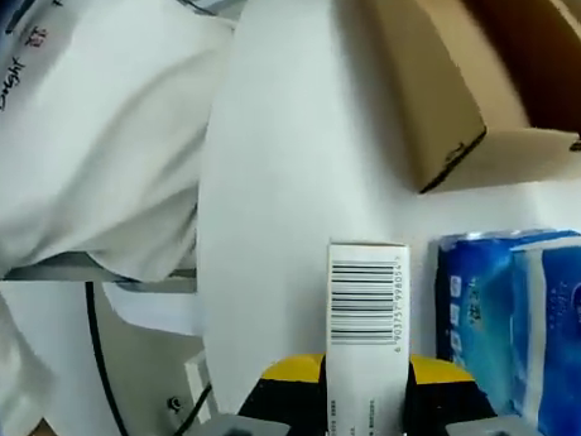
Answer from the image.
Ranking the blue tissue packs seen at x=563, y=334 and the white table seen at x=298, y=183 by depth, the farther comes out as the white table.
The estimated depth of the small white barcode pack seen at x=366, y=367 from the camera is seventy-three millimetres.
As the crow flies, the blue tissue packs seen at x=563, y=334 to the spot at pixel x=416, y=282 is one hundred ten millimetres.
From the look of it, the spot at pixel x=390, y=9 is one hundred forty millimetres from the camera.
Taking depth into account, the white table seen at x=298, y=183 and the small white barcode pack seen at x=366, y=367 are one hundred twenty-nine millimetres apart.
Seen from the camera, the spot at pixel x=416, y=282 lies at a depth of one hundred fifty-two millimetres.
Looking through the camera, the spot at pixel x=303, y=248 is about one hundred seventy millimetres away.
